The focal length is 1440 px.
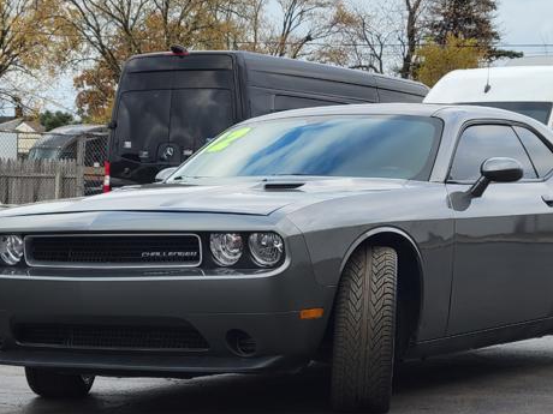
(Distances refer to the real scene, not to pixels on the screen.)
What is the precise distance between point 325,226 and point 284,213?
203mm

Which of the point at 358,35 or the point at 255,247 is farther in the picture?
the point at 358,35

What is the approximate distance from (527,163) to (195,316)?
2890 mm

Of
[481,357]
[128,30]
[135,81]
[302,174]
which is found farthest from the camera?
[128,30]

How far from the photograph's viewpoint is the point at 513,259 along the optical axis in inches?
294

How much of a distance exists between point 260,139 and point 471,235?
1.36 meters

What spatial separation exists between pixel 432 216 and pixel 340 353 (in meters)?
0.99

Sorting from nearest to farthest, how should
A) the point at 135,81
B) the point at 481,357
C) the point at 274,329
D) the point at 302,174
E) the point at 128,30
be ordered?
the point at 274,329
the point at 302,174
the point at 481,357
the point at 135,81
the point at 128,30

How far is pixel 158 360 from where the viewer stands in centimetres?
618

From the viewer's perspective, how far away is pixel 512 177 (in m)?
7.24

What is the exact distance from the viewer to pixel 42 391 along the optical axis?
7.17m

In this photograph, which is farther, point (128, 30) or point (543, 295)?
point (128, 30)

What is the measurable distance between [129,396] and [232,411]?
31.9 inches

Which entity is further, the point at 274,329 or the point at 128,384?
the point at 128,384

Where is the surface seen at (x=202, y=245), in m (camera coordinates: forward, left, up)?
(6.04, 0.31, -0.16)

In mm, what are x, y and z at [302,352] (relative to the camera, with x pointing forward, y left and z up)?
(6098, -110, -618)

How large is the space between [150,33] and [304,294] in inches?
2093

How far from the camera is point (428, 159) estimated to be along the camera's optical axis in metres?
7.29

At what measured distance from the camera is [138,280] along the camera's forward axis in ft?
19.8

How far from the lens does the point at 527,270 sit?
24.9ft

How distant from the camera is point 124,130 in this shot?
17803 millimetres

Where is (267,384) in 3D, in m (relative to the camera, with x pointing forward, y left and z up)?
(7.56, 0.05, -0.94)

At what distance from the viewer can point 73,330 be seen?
6.34m
